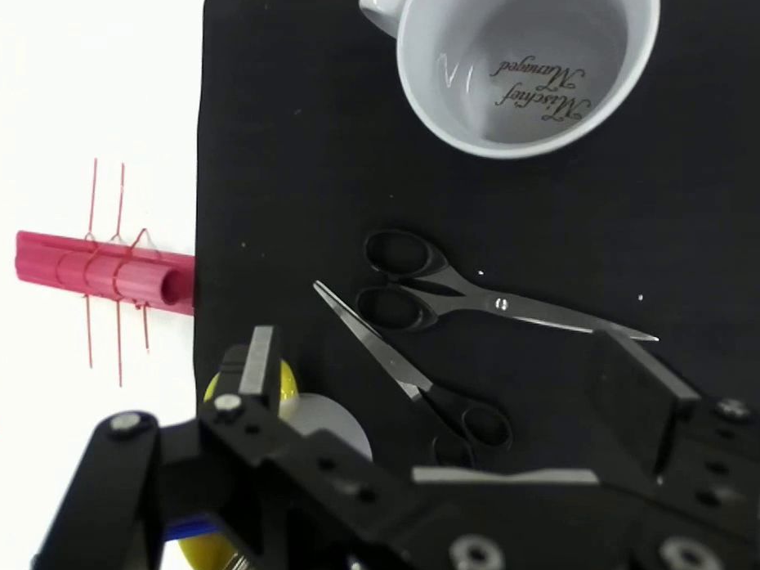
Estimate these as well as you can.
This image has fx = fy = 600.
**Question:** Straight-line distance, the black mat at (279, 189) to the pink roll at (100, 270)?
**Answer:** 151 millimetres

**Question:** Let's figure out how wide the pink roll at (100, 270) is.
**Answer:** 44 millimetres

